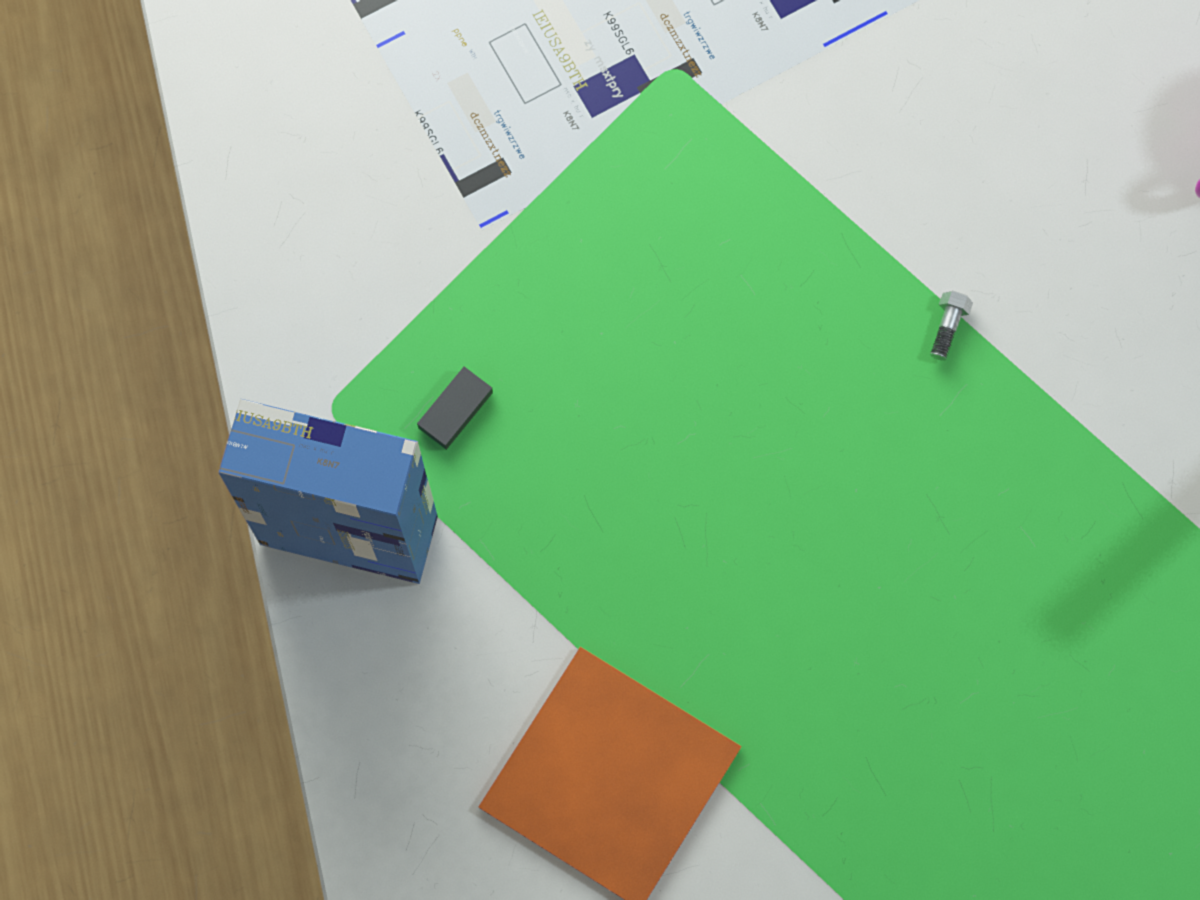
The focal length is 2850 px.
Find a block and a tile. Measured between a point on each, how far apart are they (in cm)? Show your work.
Block: at (455, 407), depth ≈ 158.0 cm
Tile: at (610, 777), depth ≈ 153.6 cm
Offset across the image ≈ 21.8 cm
Depth offset = 158.0 − 153.6 = 4.4 cm
Straight-line distance = √(offset across the image² + depth offset²) = √(21.8² + 4.4²) = 22.2 cm
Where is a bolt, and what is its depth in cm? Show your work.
Position in the image: (949, 321)
Opposite edges: (937, 359), (959, 293)
Size in the image = √((959 − 937)² + (359 − 293)²) = 70 px
Real size ≈ 3.9 cm
Distance = focal length × real size ÷ size in the image = 2850 × 3.9 ÷ 70 = 158.8 cm
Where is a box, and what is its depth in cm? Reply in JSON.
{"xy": [330, 490], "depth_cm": 140.5}
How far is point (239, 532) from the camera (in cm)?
235.9
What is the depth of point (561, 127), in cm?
163.2
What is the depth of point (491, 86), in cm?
163.8
